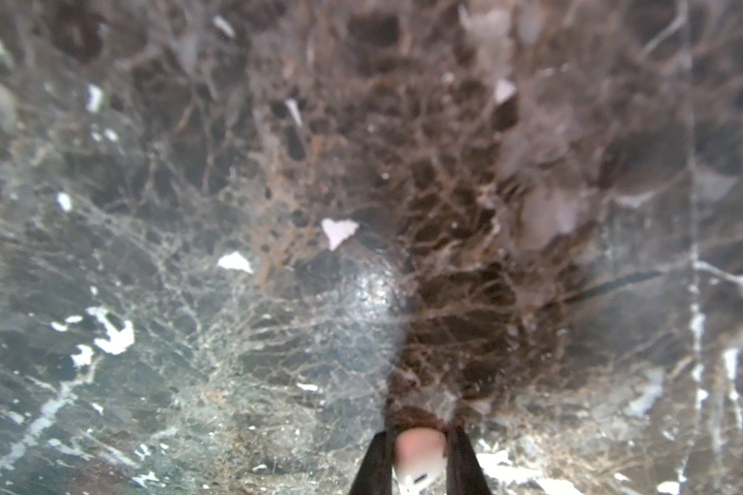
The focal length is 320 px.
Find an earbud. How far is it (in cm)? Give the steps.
Location: (418, 455)
Endpoints: (420, 491), (421, 427)
Size in the image = sqrt((421 - 420)^2 + (491 - 427)^2) = 64 px
Physical size: about 1.8 cm
Distance = focal length * physical size / size in the image = 320 * 1.8 / 64 = 9.0 cm
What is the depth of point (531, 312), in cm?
6.9
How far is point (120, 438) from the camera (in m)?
0.13
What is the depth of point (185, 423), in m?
0.12
